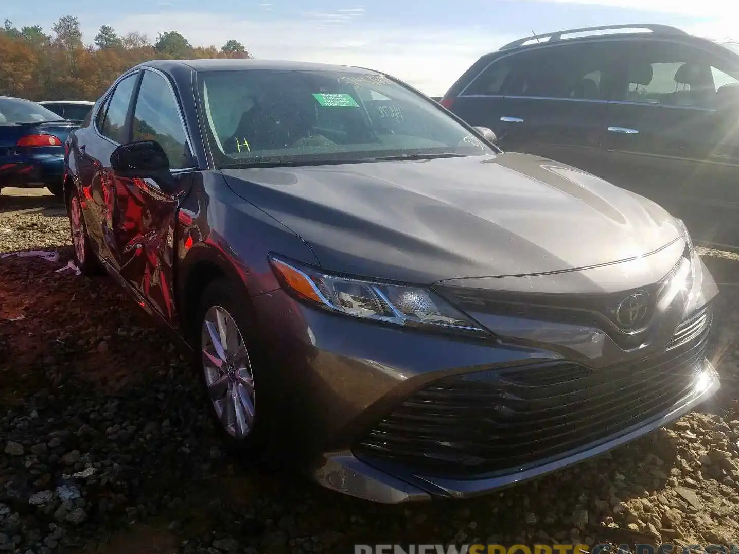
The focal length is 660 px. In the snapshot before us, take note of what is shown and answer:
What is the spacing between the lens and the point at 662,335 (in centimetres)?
214

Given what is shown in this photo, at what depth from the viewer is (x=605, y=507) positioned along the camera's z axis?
2.35 meters

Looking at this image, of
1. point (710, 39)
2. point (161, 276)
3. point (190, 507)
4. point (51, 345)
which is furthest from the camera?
point (710, 39)

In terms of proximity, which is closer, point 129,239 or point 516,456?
point 516,456

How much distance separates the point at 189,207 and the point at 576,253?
1.47m

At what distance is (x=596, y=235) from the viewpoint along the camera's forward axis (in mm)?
2244

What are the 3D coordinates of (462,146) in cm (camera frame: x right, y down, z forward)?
(47, -67, 338)

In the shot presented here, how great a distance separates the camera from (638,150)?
5212 mm

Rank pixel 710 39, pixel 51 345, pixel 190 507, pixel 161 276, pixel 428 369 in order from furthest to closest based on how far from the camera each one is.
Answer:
pixel 710 39, pixel 51 345, pixel 161 276, pixel 190 507, pixel 428 369

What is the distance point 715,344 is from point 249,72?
2.97 m

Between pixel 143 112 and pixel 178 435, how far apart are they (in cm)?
173

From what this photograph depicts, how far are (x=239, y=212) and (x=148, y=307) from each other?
1.17 meters

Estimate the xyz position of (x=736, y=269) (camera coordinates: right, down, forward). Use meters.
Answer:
(2.96, -0.06, 5.35)

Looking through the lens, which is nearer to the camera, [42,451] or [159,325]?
[42,451]

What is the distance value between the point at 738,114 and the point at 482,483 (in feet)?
13.1

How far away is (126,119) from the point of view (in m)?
3.72

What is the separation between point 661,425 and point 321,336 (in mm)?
1233

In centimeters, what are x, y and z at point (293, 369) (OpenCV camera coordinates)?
(-23, 28, 201)

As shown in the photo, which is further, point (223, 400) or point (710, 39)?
point (710, 39)

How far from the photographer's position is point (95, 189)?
3933 millimetres

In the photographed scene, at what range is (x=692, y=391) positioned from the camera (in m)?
2.45

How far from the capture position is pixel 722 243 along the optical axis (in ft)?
15.9

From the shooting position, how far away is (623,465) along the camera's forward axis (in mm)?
2604
